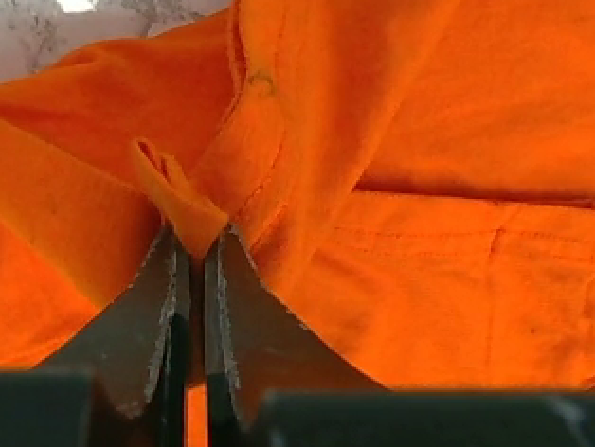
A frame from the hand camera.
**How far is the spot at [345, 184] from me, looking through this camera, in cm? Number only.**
20.4

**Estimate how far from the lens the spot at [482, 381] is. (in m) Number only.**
0.280

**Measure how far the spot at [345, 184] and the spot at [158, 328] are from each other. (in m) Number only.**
0.118

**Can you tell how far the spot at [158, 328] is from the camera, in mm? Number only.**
92

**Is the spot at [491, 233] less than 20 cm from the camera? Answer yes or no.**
No

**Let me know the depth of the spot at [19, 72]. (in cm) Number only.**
21.9

